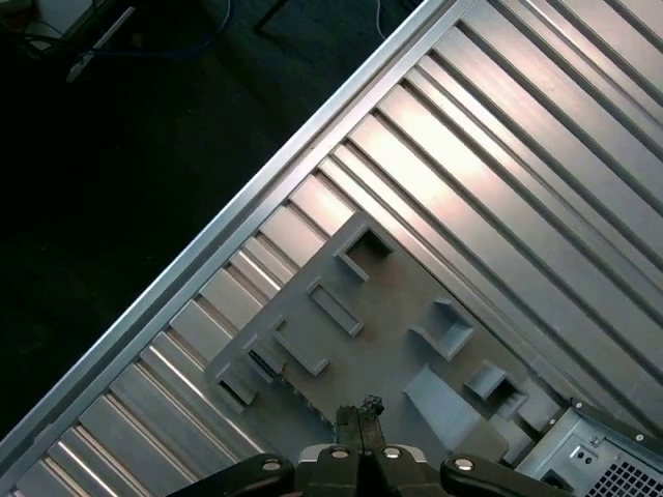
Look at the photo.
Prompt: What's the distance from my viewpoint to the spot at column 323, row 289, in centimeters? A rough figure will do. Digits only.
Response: 36

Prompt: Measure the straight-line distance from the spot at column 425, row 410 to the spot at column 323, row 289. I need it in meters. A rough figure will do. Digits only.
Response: 0.13

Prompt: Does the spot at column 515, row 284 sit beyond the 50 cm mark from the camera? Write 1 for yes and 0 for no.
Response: 0

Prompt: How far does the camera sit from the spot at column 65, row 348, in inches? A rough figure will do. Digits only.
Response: 44

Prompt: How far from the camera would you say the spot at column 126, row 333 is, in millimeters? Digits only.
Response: 373

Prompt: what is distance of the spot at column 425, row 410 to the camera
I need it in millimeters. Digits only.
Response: 300

